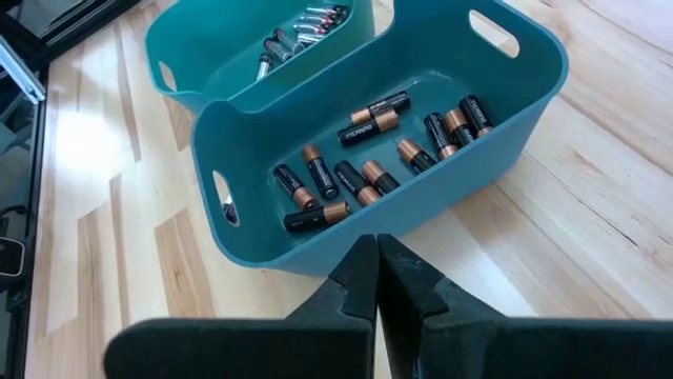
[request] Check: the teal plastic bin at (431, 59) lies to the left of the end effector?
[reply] no
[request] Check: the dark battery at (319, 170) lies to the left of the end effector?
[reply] yes
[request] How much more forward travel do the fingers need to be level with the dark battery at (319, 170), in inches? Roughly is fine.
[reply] 6 inches
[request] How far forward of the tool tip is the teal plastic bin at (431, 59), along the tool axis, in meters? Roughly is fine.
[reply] 0.20 meters
